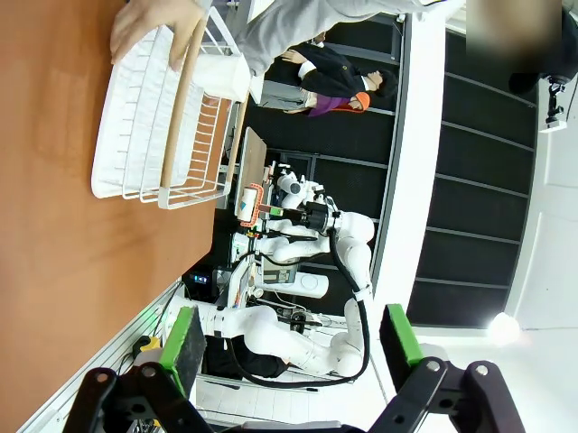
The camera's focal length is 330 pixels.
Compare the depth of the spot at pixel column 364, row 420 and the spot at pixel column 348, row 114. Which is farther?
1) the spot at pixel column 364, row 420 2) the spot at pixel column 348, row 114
2) the spot at pixel column 348, row 114
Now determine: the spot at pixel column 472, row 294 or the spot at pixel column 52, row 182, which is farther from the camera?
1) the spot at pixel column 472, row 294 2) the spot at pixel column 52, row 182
1) the spot at pixel column 472, row 294
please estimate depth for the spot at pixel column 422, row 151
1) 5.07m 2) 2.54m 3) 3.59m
3) 3.59m
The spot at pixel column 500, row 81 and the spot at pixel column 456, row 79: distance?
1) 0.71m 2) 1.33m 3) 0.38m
1) 0.71m
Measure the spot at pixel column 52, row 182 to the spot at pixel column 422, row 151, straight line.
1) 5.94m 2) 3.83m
2) 3.83m
